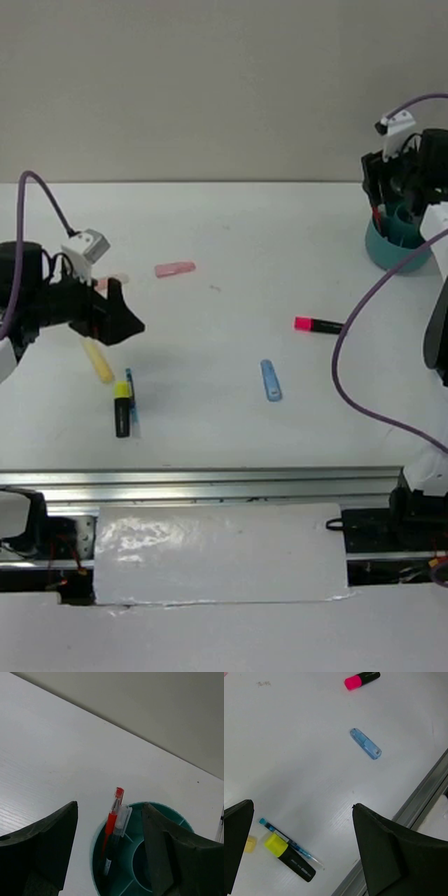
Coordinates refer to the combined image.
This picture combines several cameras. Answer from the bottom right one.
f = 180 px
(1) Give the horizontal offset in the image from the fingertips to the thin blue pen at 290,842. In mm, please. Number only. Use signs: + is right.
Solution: -26
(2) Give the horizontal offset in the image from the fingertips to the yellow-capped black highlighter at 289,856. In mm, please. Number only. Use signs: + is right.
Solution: -27
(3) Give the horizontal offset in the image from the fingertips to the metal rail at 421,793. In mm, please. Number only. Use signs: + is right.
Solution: 283
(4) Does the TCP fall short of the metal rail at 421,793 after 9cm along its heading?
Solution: Yes
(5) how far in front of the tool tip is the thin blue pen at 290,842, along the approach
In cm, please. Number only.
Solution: 4.3
